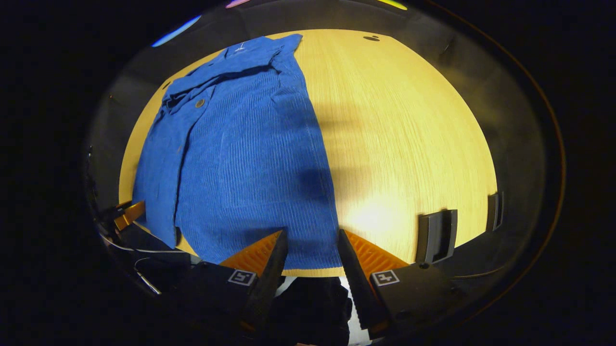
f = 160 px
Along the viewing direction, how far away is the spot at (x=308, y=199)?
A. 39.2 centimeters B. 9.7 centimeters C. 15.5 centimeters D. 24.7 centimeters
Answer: C
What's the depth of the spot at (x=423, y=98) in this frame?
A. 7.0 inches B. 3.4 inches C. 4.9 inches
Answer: A
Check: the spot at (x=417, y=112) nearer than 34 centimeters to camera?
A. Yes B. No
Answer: A
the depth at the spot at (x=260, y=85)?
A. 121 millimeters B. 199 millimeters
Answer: B
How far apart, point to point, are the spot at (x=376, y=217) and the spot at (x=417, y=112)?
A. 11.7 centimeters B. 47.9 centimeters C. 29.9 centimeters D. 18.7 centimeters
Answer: D
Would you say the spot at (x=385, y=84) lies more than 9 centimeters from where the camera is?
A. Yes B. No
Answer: A
